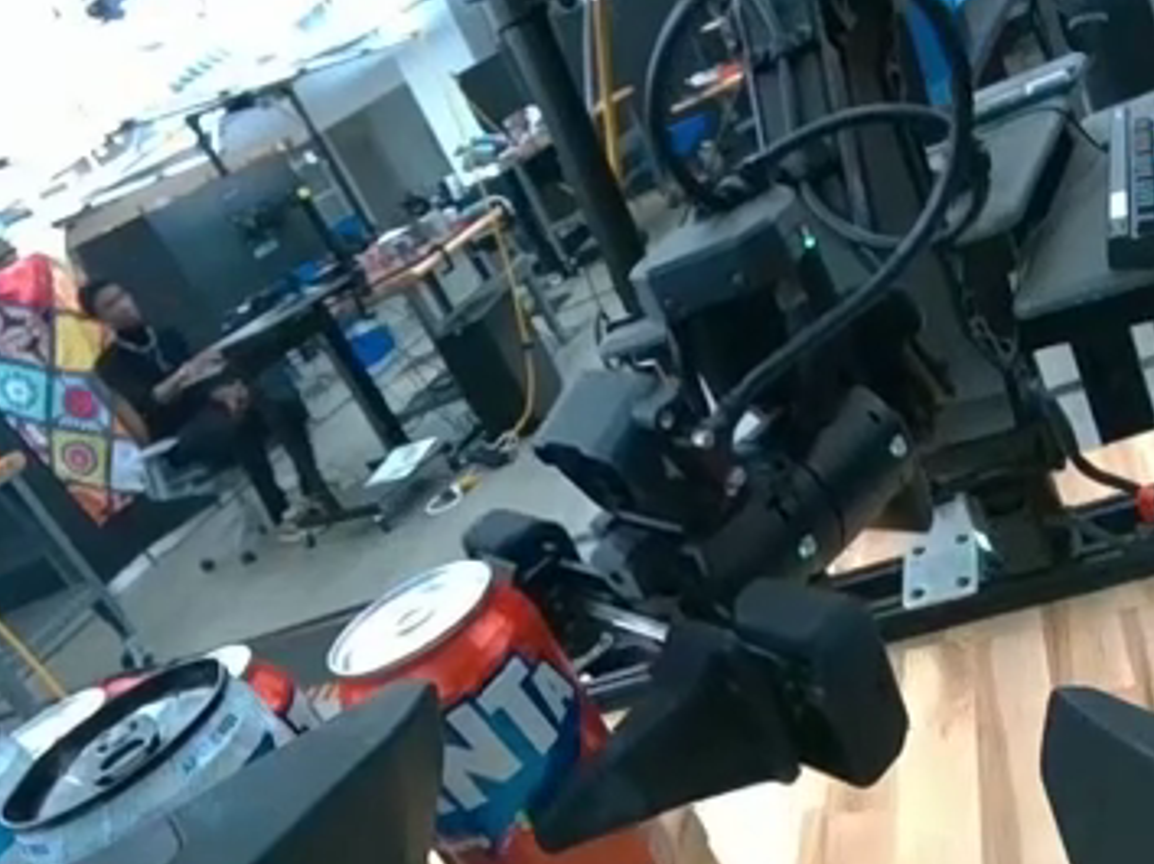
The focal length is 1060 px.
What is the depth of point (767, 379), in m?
0.334
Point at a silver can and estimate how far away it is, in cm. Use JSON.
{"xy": [187, 728], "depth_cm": 21.7}
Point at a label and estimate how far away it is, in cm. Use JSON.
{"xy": [513, 728], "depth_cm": 30.0}
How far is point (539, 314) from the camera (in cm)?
480.6
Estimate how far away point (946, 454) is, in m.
0.619
